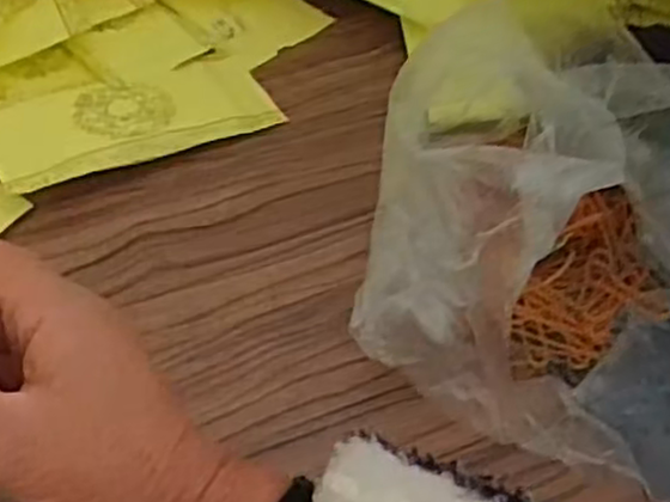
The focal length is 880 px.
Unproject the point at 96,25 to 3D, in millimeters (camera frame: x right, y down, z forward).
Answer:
(-157, -149, 578)

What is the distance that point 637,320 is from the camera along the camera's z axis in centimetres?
39.5

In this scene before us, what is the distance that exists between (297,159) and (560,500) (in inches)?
9.86

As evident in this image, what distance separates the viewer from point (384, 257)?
15.82 inches

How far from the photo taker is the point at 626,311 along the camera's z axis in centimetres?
41.3

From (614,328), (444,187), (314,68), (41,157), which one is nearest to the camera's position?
(444,187)

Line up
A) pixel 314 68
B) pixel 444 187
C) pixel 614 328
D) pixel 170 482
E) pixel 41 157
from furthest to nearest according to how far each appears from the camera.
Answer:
pixel 314 68 > pixel 41 157 > pixel 614 328 > pixel 444 187 > pixel 170 482

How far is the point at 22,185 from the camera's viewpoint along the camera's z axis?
1.612 ft

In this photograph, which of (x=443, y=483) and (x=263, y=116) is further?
(x=263, y=116)

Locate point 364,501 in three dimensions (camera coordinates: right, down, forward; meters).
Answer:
(0.009, 0.078, 0.275)

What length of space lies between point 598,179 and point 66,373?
8.56 inches

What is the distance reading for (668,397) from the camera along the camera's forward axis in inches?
14.66

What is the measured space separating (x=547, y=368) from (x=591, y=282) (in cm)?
5.3

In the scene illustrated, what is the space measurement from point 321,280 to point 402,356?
84mm

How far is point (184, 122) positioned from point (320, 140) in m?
0.08

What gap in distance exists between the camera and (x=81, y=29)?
0.57m

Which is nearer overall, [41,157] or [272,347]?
[272,347]

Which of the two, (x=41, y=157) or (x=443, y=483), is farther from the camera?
(x=41, y=157)

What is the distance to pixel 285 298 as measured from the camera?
1.499 feet

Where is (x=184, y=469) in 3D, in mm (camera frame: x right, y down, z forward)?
(-48, 70, 282)

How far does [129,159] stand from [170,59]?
9.8cm

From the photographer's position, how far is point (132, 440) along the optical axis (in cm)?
27.7

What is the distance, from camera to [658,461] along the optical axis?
1.144 ft
